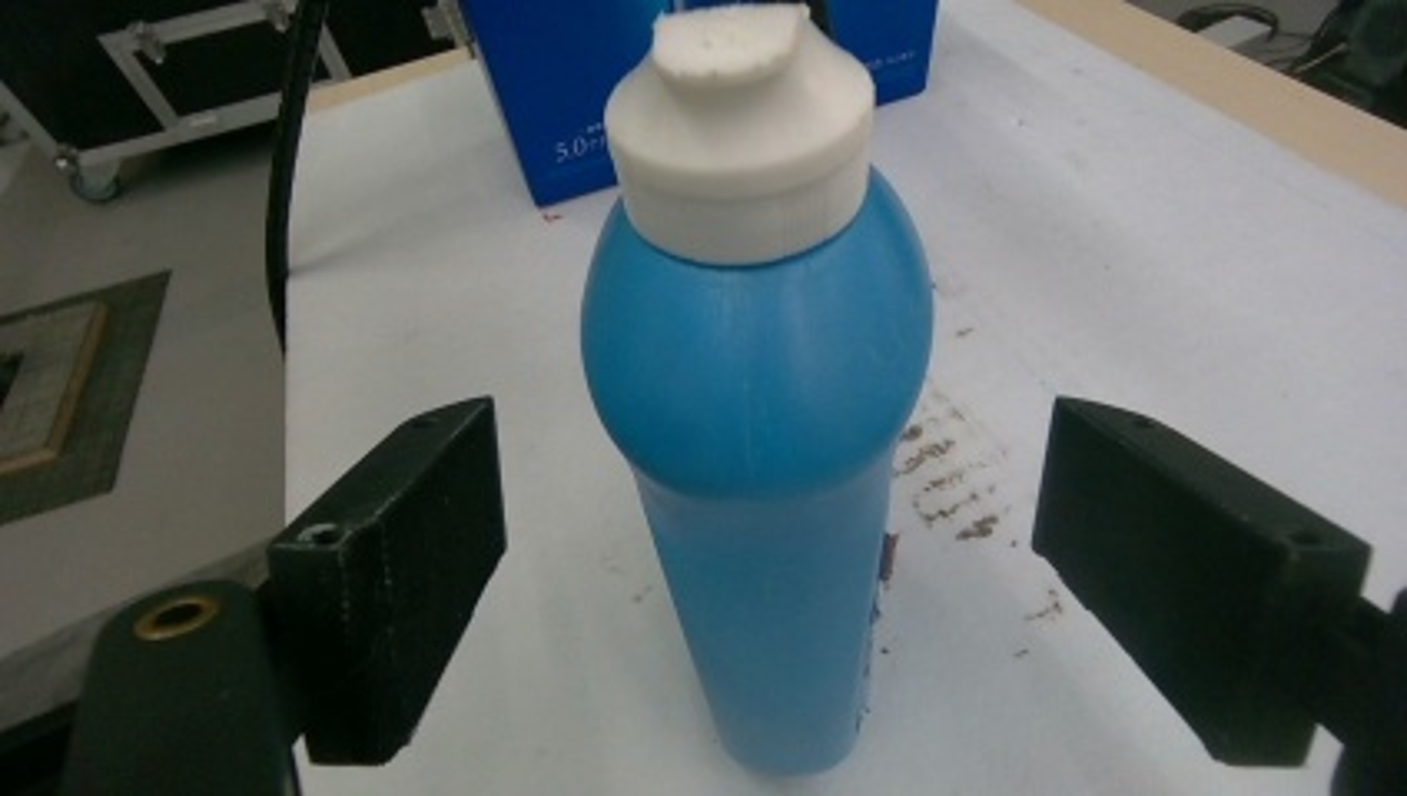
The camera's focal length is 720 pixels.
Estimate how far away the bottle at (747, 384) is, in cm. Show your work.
Actual size: about 4.5 cm
Endpoints: (584, 365), (914, 405)
Size in pixels = sqrt((914 - 584)^2 + (405 - 365)^2) = 332 px
Depth = focal length * actual size / size in pixels = 720 * 4.5 / 332 = 9.8 cm
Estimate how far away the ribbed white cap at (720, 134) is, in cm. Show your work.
Actual size: about 3.0 cm
Endpoints: (608, 134), (871, 134)
Size in pixels = 871 - 608 = 263 px
Depth = focal length * actual size / size in pixels = 720 * 3.0 / 263 = 8.2 cm
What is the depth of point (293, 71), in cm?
32.0
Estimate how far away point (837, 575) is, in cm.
12.0
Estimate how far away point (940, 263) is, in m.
0.337
